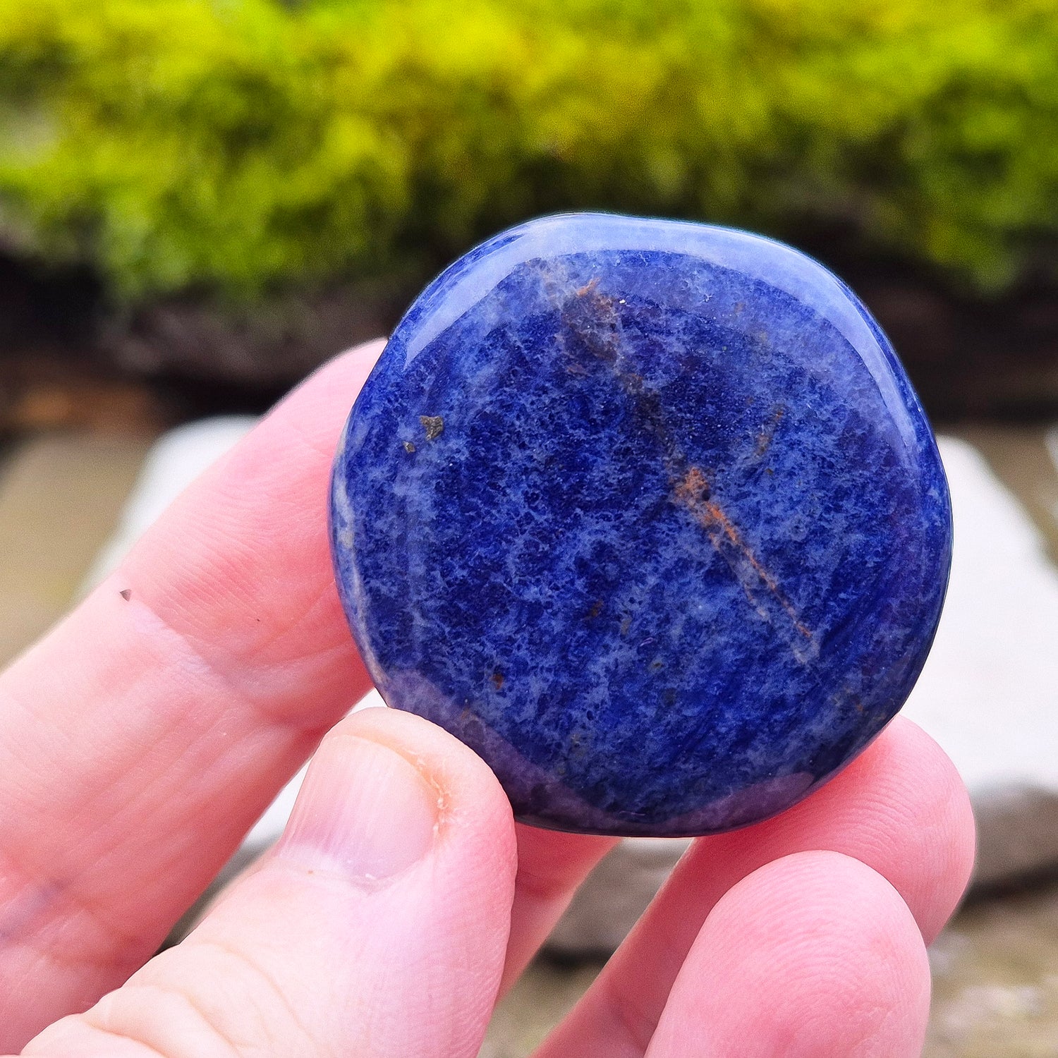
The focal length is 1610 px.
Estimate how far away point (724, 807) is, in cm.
12.3
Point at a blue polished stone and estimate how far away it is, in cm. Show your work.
Location: (645, 523)
Edge pixels: (450, 269), (835, 768)
Size in the image = √((835 − 450)² + (768 − 269)²) = 630 px
Physical size ≈ 4.7 cm
Distance = focal length × physical size ÷ size in the image = 1610 × 4.7 ÷ 630 = 12.0 cm
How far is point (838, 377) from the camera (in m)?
0.120
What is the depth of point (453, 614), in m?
0.120
